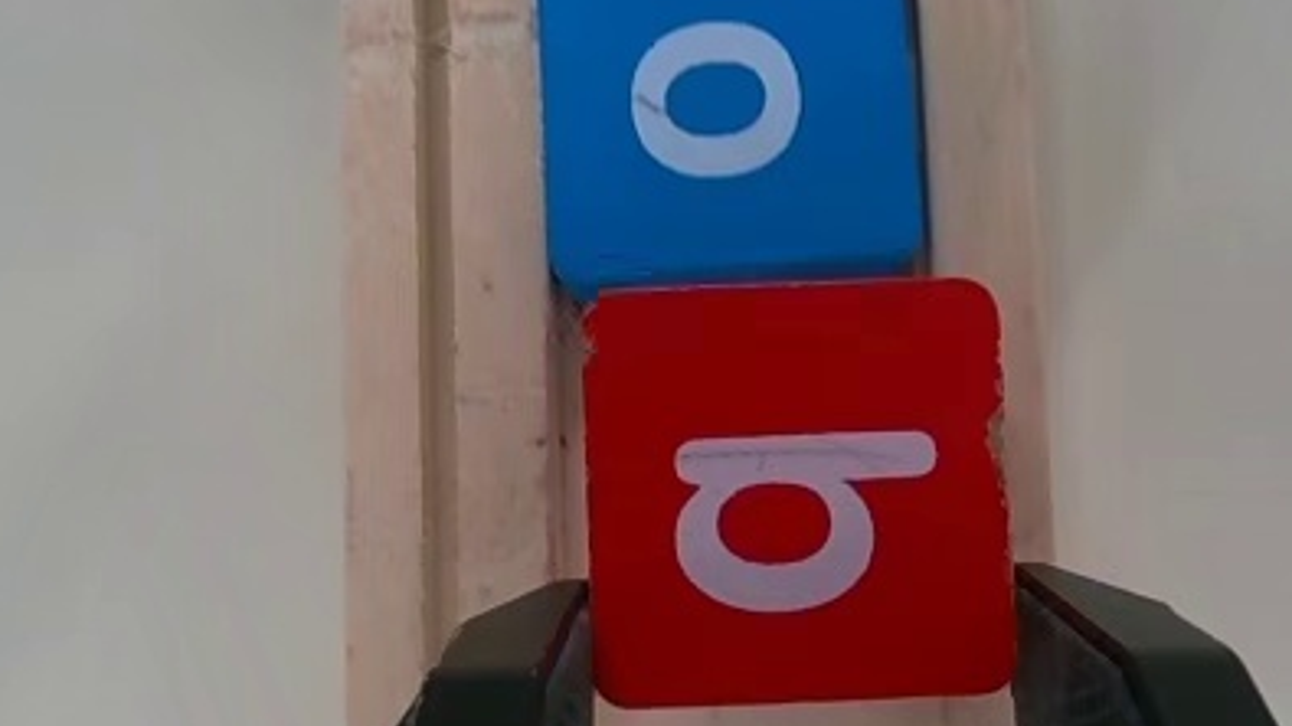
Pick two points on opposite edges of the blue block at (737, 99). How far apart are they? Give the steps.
Physical span ≈ 3.1 cm
Edges: (545, 114), (914, 86)
Span in the image = √((914 - 545)² + (114 - 86)²) = 370 px
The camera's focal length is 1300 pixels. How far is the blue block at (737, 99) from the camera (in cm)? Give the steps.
Distance from the camera = focal length · physical span / span in the image = 1300 · 3.1 / 370 = 10.9 cm
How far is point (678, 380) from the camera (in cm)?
9.8
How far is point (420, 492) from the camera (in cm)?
11.7
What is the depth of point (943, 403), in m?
0.097
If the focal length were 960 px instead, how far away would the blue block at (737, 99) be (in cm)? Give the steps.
Distance from the camera = focal length · physical span / span in the image = 960 · 3.1 / 370 = 8.0 cm
